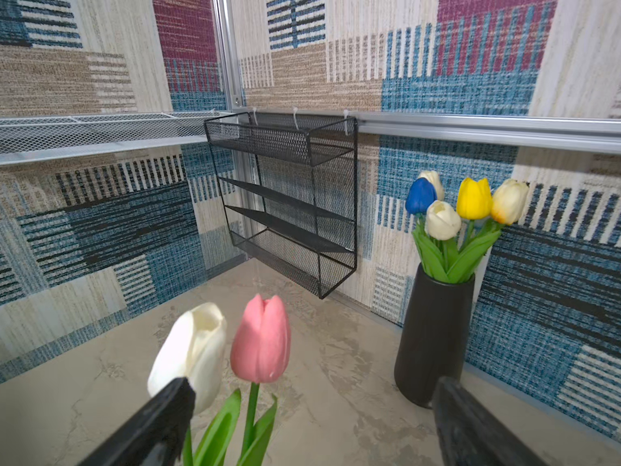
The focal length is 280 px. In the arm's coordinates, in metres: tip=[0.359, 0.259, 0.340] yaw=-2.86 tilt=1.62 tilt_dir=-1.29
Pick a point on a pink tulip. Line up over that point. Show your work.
Pink tulip: at (262, 341)
Spot straight below the gripper: below the image
Offset right in the image ≈ -0.026 m
Offset up in the image ≈ 0.052 m
Image right, in the arm's axes = (cos(yaw), sin(yaw)) = (cos(-2.86), sin(-2.86)) = (-0.961, -0.278)
Image up, in the arm's axes = (-sin(yaw), cos(yaw)) = (0.278, -0.961)
Move = offset right × image right + offset up × image up = -0.026 × (-0.961, -0.278) + 0.052 × (0.278, -0.961) = (0.039, -0.043) m
Goal = tip + move = (0.359, 0.259) + (0.039, -0.043) = (0.398, 0.216) m
Distance to move = √(0.039² + (-0.043)²) = 0.058 m
Lined up before moving (within 0.02 m)? 0.058 ≥ 0.02, so no
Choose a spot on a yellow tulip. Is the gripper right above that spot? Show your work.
Yellow tulip: at (473, 205)
Spot straight below the gripper: below the image
Offset right in the image ≈ 0.180 m
Offset up in the image ≈ 0.223 m
Image right, in the arm's axes = (cos(yaw), sin(yaw)) = (cos(-2.86), sin(-2.86)) = (-0.961, -0.278)
Image up, in the arm's axes = (-sin(yaw), cos(yaw)) = (0.278, -0.961)
Move = offset right × image right + offset up × image up = 0.180 × (-0.961, -0.278) + 0.223 × (0.278, -0.961) = (-0.111, -0.264) m
Goal = tip + move = (0.359, 0.259) + (-0.111, -0.264) = (0.248, -0.005) m
Distance to move = √((-0.111)² + (-0.264)²) = 0.286 m
Lined up (within 0.02 m)? 0.286 ≥ 0.02, so no
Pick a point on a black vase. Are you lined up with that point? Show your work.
Black vase: at (432, 346)
Spot straight below the gripper: below the image
Offset right in the image ≈ 0.168 m
Offset up in the image ≈ 0.226 m
Image right, in the arm's axes = (cos(yaw), sin(yaw)) = (cos(-2.86), sin(-2.86)) = (-0.961, -0.278)
Image up, in the arm's axes = (-sin(yaw), cos(yaw)) = (0.278, -0.961)
Move = offset right × image right + offset up × image up = 0.168 × (-0.961, -0.278) + 0.226 × (0.278, -0.961) = (-0.099, -0.264) m
Goal = tip + move = (0.359, 0.259) + (-0.099, -0.264) = (0.260, -0.005) m
Distance to move = √((-0.099)² + (-0.264)²) = 0.282 m
Lined up (within 0.02 m)? 0.282 ≥ 0.02, so no
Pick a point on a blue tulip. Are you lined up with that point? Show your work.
Blue tulip: at (421, 197)
Spot straight below the gripper: below the image
Offset right in the image ≈ 0.133 m
Offset up in the image ≈ 0.250 m
Image right, in the arm's axes = (cos(yaw), sin(yaw)) = (cos(-2.86), sin(-2.86)) = (-0.961, -0.278)
Image up, in the arm's axes = (-sin(yaw), cos(yaw)) = (0.278, -0.961)
Move = offset right × image right + offset up × image up = 0.133 × (-0.961, -0.278) + 0.250 × (0.278, -0.961) = (-0.058, -0.277) m
Goal = tip + move = (0.359, 0.259) + (-0.058, -0.277) = (0.301, -0.018) m
Distance to move = √((-0.058)² + (-0.277)²) = 0.283 m
Lined up (within 0.02 m)? 0.283 ≥ 0.02, so no
